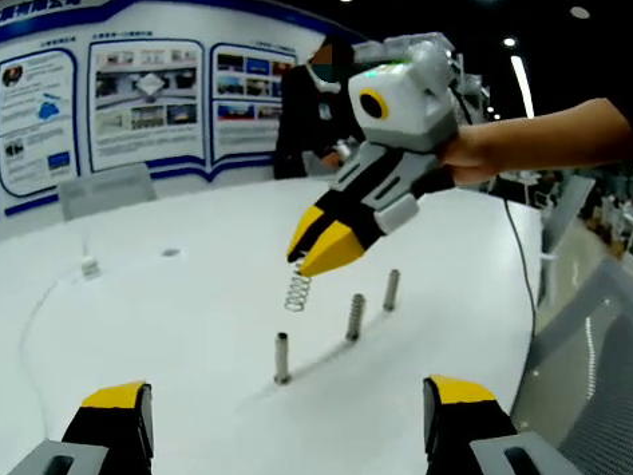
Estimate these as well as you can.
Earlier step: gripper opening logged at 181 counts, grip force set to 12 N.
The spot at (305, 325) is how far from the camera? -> 340 millimetres
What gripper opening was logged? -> The gripper opening was logged at 181 counts.
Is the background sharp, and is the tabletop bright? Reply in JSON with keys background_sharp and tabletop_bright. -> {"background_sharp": false, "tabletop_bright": true}
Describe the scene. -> A hand holds a white and black gripper with yellow tips, which grips a coil spring above a white table where three metal pins stand in a row. Another pair of yellow-tipped jaws shows at the bottom edge of the view. Behind the table are a person in dark clothing and a wall of display panels with text and pictures.
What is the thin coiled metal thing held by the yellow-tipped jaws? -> A spring
